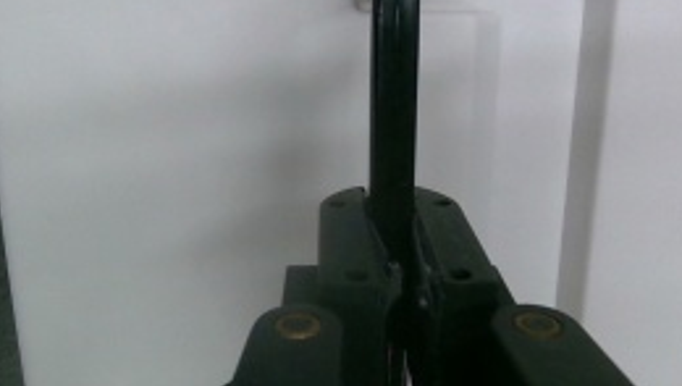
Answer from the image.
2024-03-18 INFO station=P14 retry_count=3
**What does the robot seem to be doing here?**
It seems to be gripping a dark rod in front of a pale surface.

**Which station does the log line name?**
P14

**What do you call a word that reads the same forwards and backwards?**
A palindrome

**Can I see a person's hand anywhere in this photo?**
No, there isn't one.

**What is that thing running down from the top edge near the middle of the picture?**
It is a glossy black rod or bar, though its exact purpose isn't clear.

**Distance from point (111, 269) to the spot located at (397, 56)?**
140 mm.

